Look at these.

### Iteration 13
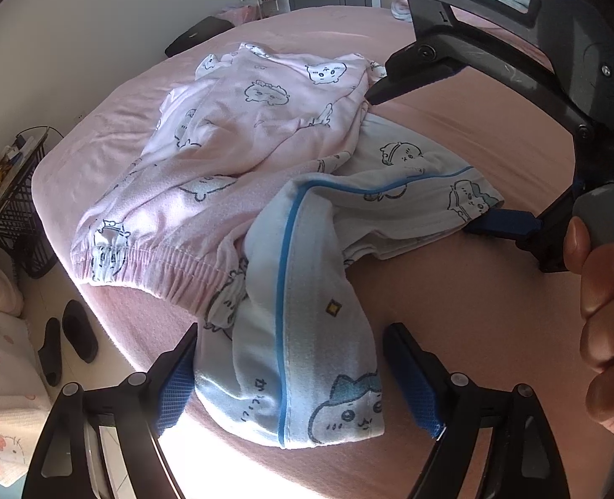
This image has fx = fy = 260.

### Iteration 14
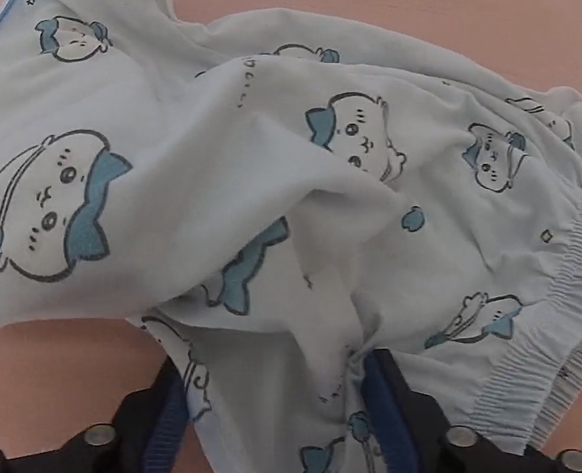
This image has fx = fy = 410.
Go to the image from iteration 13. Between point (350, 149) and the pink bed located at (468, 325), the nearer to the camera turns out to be the pink bed located at (468, 325).
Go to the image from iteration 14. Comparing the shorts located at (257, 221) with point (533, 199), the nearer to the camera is the shorts located at (257, 221).
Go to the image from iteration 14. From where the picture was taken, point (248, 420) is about 10 cm away.
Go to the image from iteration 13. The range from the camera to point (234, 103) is 18 cm.
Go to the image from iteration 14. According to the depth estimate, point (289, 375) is 11 cm from the camera.
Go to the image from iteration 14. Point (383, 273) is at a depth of 12 cm.
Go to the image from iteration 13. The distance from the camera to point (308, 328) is 7 cm.
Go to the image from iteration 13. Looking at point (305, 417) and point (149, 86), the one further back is point (149, 86).
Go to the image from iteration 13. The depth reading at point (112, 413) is 5 cm.
